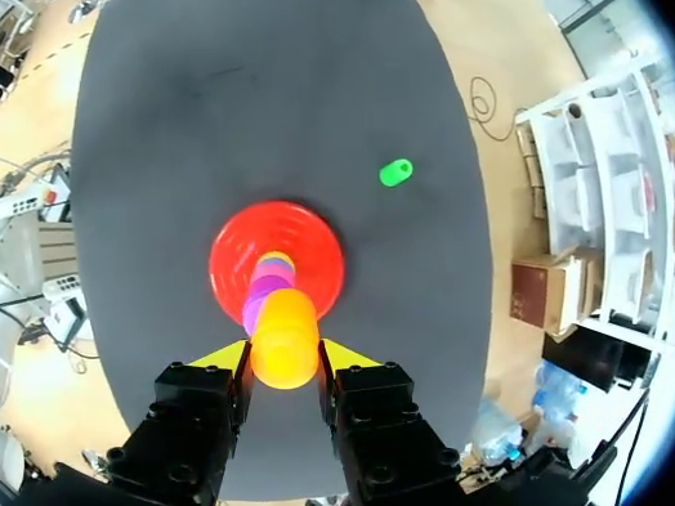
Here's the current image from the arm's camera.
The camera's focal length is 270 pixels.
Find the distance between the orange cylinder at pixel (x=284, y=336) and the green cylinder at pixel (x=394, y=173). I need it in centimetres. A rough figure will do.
~28 centimetres

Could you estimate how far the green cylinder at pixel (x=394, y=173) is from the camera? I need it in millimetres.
~326 millimetres

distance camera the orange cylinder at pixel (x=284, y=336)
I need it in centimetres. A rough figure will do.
~10 centimetres

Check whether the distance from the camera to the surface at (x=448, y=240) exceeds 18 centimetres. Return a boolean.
True

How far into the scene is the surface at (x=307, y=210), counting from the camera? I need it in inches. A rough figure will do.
~13 inches

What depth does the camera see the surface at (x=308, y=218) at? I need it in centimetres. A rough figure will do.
~33 centimetres

